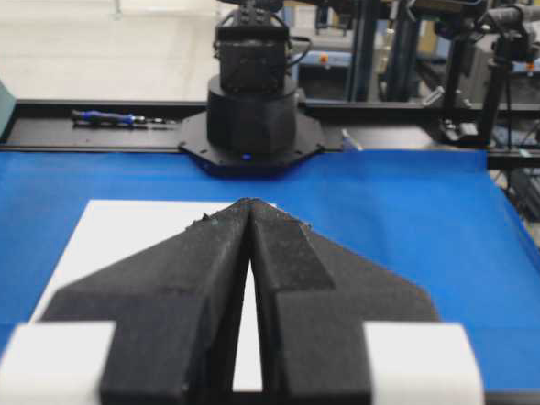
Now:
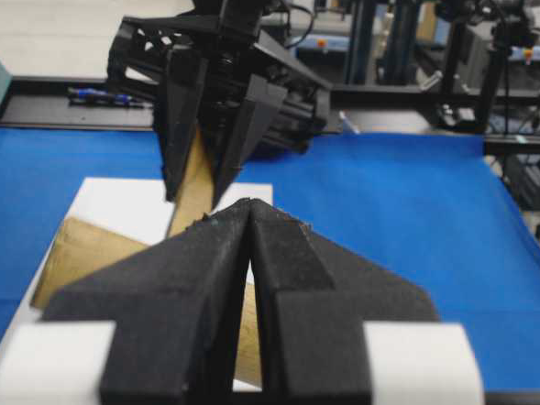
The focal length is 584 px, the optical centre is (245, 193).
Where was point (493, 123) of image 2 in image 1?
[497, 135]
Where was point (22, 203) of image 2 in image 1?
[27, 227]
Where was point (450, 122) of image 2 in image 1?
[453, 137]
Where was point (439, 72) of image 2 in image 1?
[441, 88]
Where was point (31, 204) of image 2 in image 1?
[36, 228]
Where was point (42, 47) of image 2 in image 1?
[46, 68]
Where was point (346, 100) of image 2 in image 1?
[348, 116]
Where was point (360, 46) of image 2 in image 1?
[362, 61]
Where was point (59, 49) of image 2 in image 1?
[63, 71]
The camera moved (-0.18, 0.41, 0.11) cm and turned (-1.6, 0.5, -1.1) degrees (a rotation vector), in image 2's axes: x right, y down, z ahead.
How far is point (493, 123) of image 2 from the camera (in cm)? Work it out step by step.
Match in image 1: (497, 135)
Lens distortion: small
Without the rotation = (497, 135) rotated by (1.6, -0.5, 1.1) degrees = (493, 124)
Disparity in y = 124 - 123 = 1 px, too small to triangulate
Depth by eye ~ 88.4 cm
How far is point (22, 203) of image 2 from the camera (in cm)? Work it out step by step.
Match in image 1: (27, 227)
Lens distortion: small
Without the rotation = (27, 227) rotated by (1.6, -0.5, 1.1) degrees = (21, 206)
Disparity in y = 206 - 203 = 3 px, too small to triangulate
Depth by eye ~ 64.8 cm
